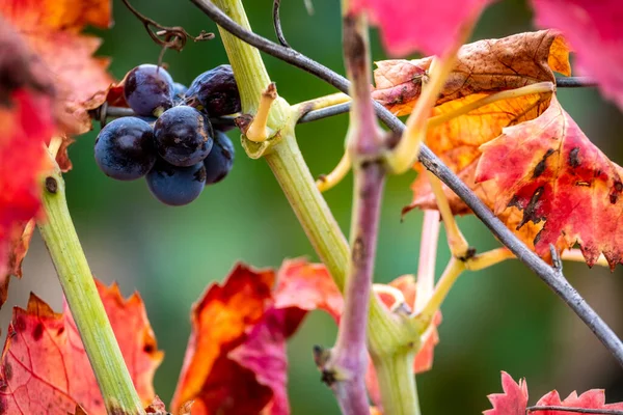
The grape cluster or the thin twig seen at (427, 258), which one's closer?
The grape cluster

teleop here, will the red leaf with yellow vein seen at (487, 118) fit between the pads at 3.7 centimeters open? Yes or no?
No

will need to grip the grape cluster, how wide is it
3.3 centimeters

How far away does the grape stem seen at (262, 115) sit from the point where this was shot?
24.2 centimeters

